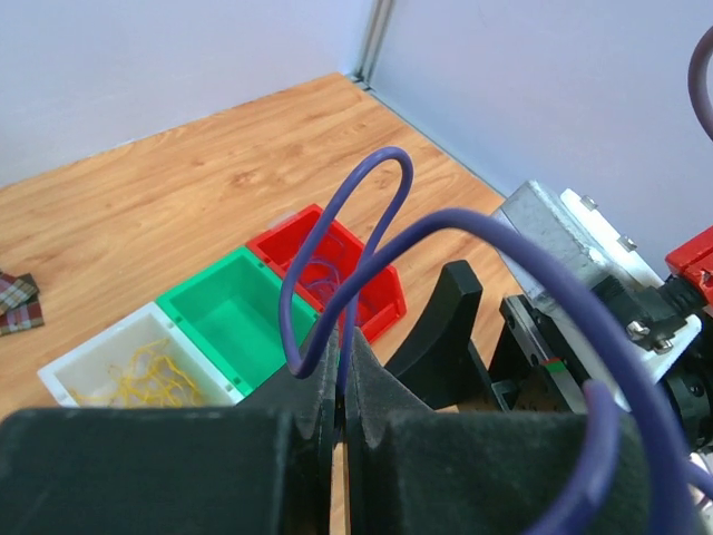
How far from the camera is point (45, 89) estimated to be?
57.0cm

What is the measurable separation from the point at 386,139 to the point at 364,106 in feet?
0.320

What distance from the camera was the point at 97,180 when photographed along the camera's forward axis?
2.158 ft

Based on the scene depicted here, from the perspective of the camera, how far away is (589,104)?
0.775 meters

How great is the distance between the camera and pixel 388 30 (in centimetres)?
95.3

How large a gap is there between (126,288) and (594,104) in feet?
2.430

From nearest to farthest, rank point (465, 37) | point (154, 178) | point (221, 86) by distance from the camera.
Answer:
point (154, 178) → point (221, 86) → point (465, 37)

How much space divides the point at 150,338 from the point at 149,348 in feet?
0.036

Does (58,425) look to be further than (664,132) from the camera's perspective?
No

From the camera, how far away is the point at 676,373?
192 mm

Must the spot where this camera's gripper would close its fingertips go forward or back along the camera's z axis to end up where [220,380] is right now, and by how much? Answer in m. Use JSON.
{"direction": "forward", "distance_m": 0.301}

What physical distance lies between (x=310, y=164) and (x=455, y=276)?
62.0 cm

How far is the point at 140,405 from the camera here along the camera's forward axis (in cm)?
50.7

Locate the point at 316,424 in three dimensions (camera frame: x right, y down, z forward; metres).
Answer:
(-0.006, 0.024, 0.072)

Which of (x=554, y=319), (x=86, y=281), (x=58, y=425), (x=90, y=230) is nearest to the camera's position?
(x=58, y=425)

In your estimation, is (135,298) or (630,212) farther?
(630,212)

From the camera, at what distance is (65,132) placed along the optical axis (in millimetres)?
627

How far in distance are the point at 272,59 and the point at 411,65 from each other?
0.291 metres

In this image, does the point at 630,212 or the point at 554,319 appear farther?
the point at 630,212

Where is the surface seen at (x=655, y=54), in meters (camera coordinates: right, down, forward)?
(0.422, -0.301, 0.687)

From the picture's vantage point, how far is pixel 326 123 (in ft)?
2.855

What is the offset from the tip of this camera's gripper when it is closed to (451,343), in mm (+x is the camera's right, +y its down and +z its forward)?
(48, 15, 71)

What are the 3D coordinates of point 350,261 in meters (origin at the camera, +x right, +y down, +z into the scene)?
(-0.009, -0.008, 0.624)

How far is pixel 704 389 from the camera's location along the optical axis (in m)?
0.192

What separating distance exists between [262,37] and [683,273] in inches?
30.37

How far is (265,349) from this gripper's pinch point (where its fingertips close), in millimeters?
436

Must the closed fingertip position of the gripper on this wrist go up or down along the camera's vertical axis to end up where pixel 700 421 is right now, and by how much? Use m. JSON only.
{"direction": "down", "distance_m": 0.041}
